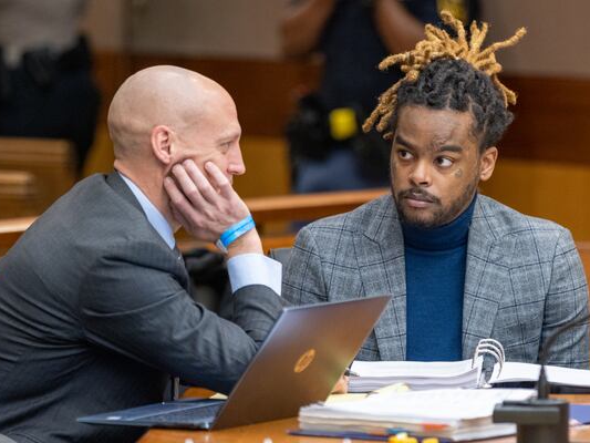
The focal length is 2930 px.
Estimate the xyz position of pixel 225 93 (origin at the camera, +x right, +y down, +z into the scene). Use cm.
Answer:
(-14, -25, 580)

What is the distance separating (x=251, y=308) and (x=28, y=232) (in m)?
0.47

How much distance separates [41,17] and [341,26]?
2.52m

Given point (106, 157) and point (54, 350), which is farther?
point (106, 157)

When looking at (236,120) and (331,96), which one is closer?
(236,120)

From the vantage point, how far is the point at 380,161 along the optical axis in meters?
11.4

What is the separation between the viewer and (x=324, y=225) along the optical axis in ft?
21.4

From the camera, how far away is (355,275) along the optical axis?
635 cm

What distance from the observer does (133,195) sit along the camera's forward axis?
18.6 ft

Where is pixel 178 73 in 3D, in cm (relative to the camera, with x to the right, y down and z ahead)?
(-23, -29, 569)

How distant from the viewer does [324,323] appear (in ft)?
16.4

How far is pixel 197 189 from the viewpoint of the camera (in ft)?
18.6

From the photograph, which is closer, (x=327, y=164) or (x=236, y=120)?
(x=236, y=120)

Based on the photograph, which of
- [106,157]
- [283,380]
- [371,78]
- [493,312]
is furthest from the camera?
[106,157]

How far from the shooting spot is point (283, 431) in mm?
5051

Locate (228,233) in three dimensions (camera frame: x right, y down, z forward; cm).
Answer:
(-13, 2, 580)

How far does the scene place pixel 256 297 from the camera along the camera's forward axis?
18.3ft

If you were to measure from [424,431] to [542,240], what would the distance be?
5.49 feet

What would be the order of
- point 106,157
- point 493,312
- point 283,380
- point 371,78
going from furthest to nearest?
point 106,157
point 371,78
point 493,312
point 283,380

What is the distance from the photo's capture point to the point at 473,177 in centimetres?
628

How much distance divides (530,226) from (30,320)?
142cm

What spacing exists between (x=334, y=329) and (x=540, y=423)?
83 centimetres

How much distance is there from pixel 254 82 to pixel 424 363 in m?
12.4
